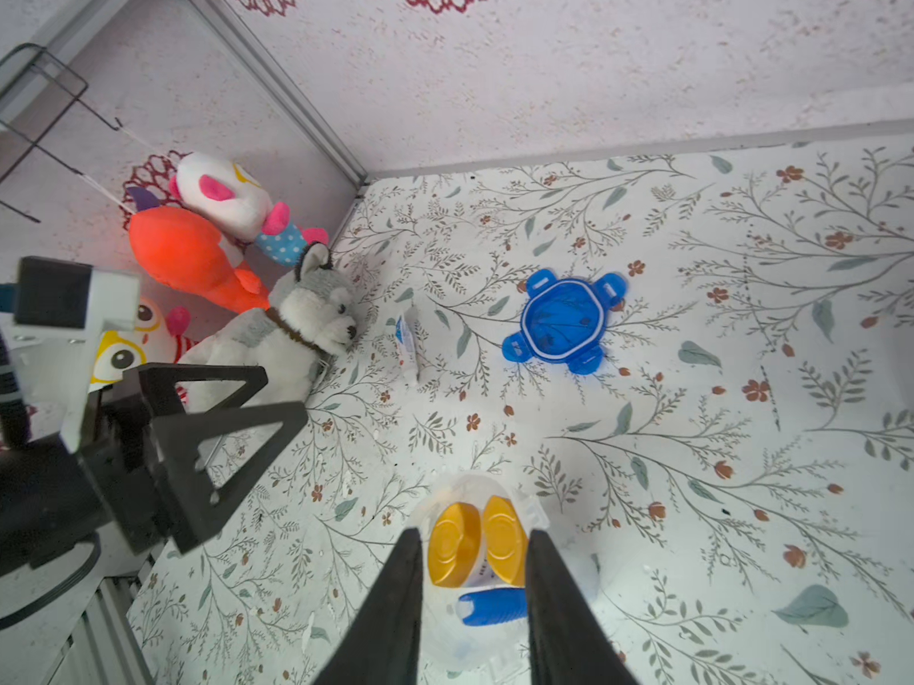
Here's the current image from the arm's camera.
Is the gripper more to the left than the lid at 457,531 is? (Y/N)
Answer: N
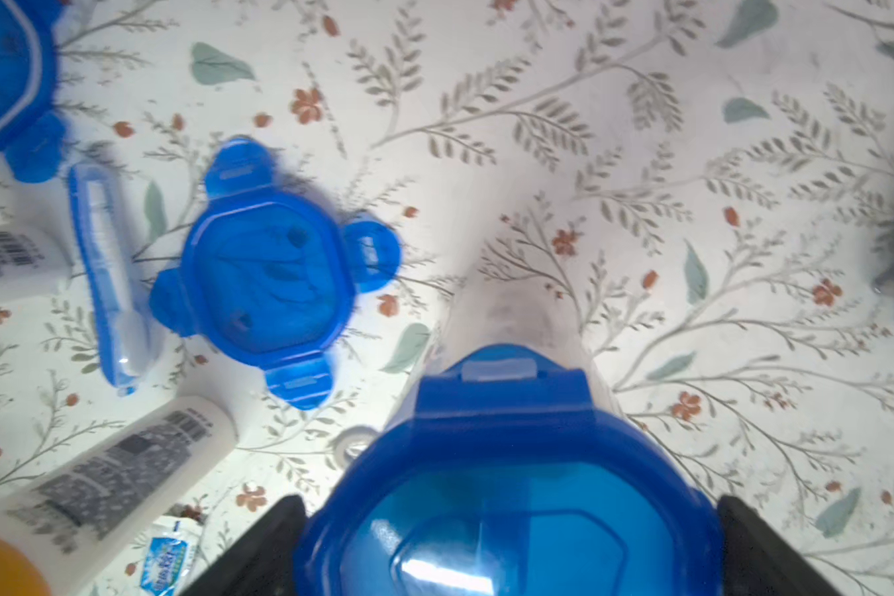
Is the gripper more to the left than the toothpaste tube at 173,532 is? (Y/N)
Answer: N
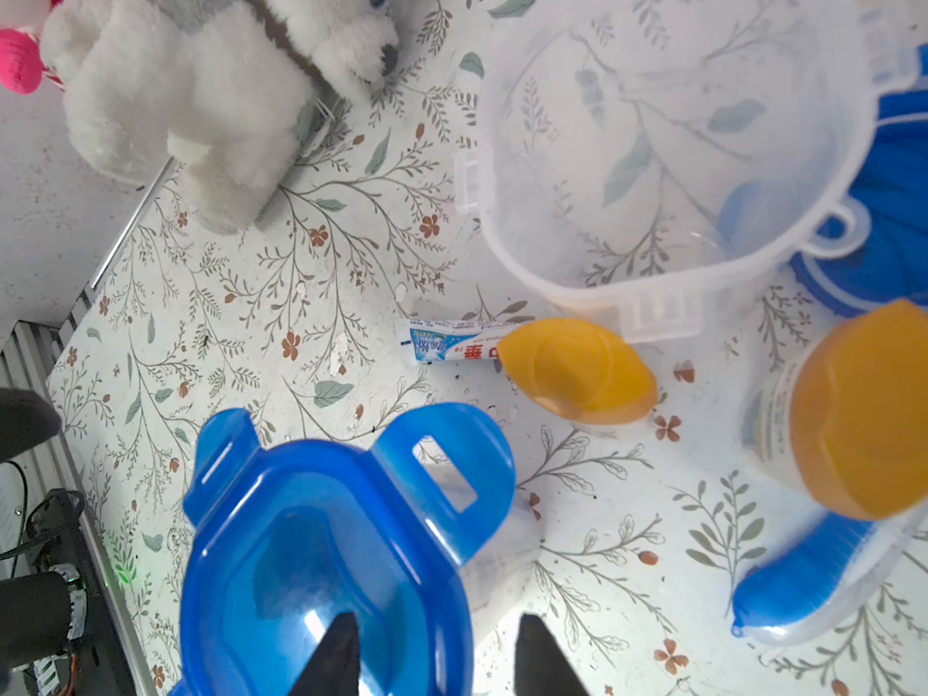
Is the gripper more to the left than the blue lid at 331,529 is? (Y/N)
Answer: N
